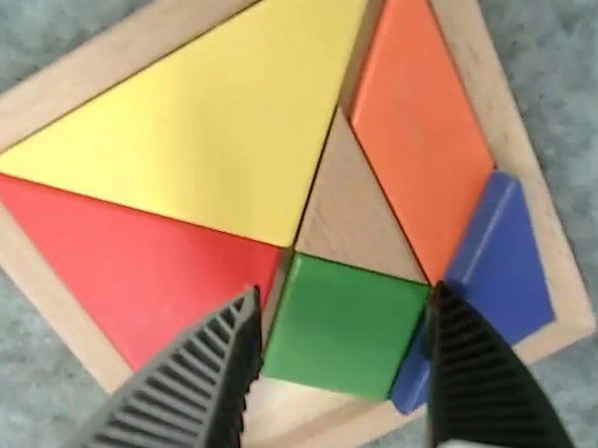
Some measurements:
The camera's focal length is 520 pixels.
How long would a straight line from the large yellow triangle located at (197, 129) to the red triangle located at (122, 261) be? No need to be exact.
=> 4 cm
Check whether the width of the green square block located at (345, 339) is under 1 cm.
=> No
